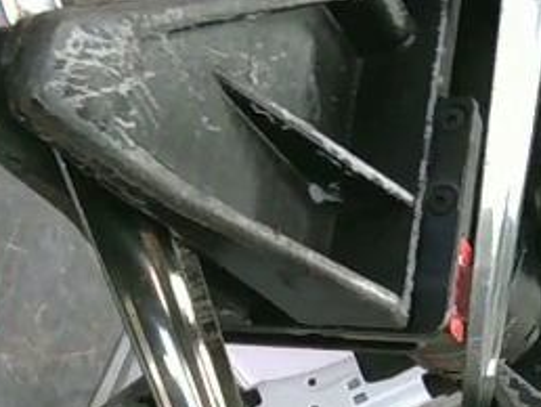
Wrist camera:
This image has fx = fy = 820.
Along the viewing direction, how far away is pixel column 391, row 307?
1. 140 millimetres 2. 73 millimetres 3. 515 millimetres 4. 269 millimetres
1
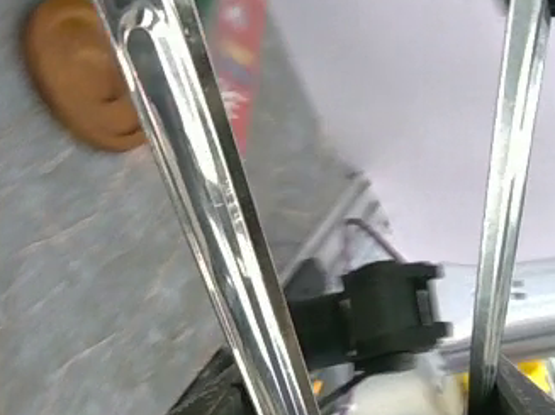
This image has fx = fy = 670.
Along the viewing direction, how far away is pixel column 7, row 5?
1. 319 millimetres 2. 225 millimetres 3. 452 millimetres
3
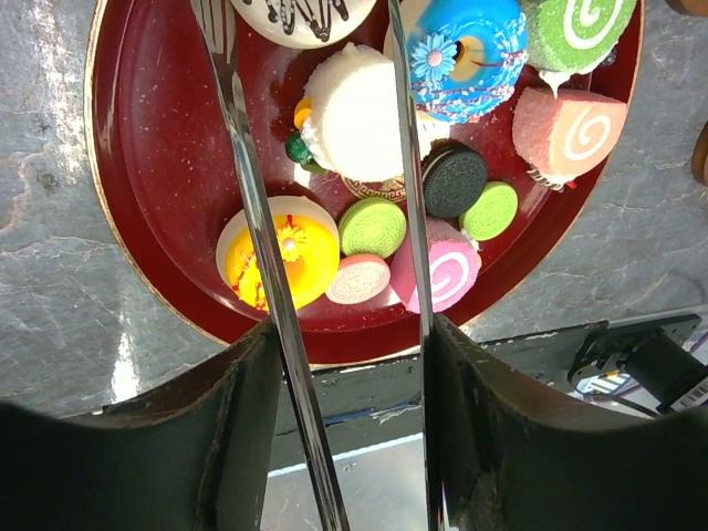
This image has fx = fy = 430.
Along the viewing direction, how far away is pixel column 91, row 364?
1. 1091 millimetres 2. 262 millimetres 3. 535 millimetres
2
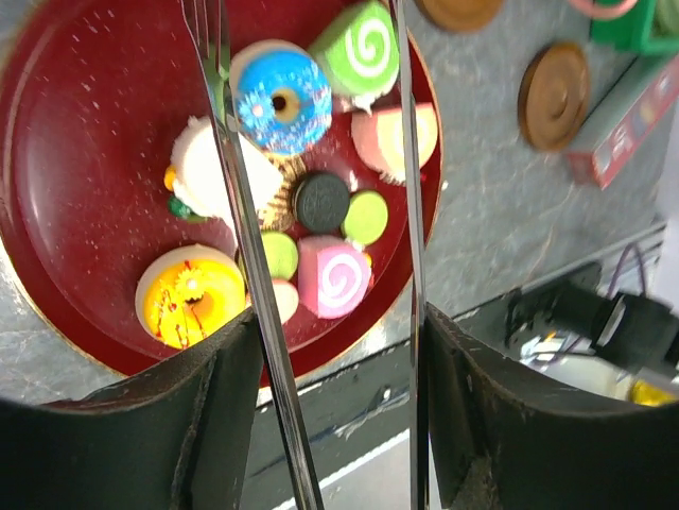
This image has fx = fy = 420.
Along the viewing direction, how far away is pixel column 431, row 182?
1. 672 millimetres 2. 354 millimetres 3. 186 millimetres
2
